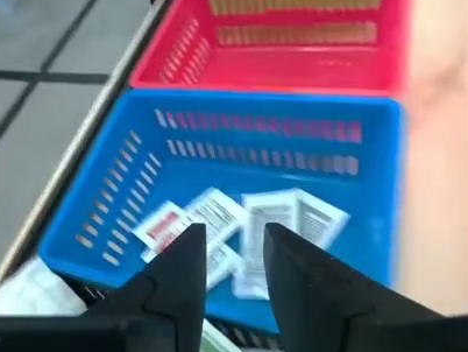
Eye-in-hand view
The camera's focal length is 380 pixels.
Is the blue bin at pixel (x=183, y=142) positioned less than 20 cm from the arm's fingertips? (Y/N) Y
